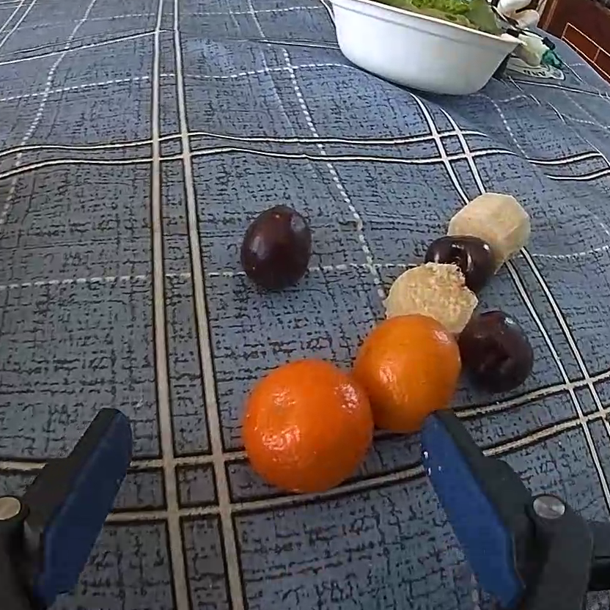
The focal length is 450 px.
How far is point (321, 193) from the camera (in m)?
0.198
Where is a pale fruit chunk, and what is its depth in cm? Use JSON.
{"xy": [432, 290], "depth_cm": 15.4}
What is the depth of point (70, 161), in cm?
19.4
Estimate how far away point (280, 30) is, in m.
0.335
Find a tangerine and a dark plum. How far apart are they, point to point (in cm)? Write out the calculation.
Tangerine: at (306, 416), depth ≈ 10.6 cm
Dark plum: at (277, 244), depth ≈ 15.5 cm
Difference in the image plane ≈ 4.7 cm
Depth difference = 15.5 - 10.6 = 4.9 cm
Distance = √(difference in the image plane² + depth difference²) = √(4.7² + 4.9²) = 6.8 cm
